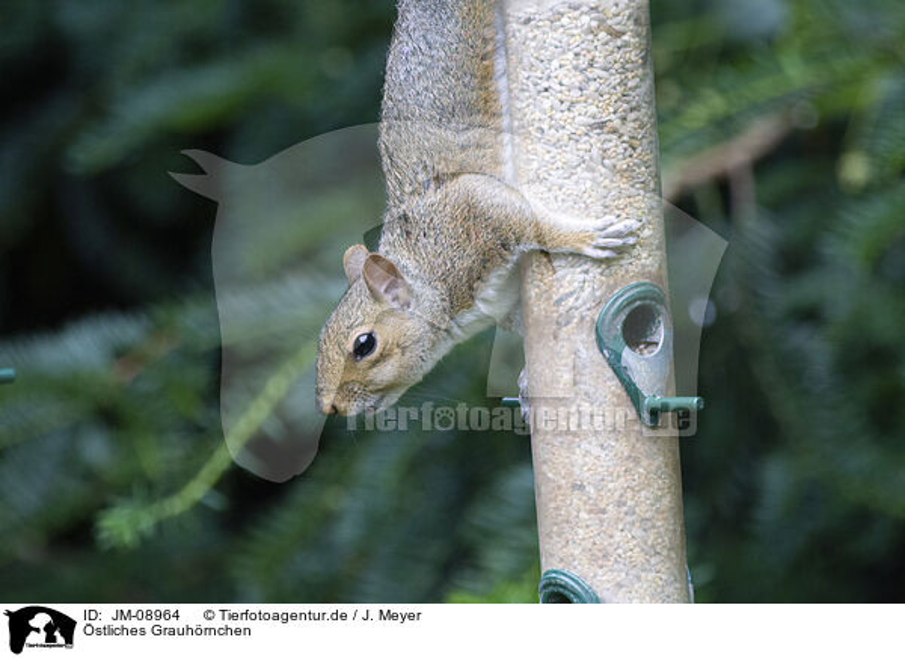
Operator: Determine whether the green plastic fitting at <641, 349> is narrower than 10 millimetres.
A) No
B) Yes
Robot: A
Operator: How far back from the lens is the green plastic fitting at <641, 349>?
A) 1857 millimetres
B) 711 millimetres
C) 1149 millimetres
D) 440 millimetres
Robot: B
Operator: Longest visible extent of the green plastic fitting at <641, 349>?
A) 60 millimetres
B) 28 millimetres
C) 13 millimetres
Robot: A
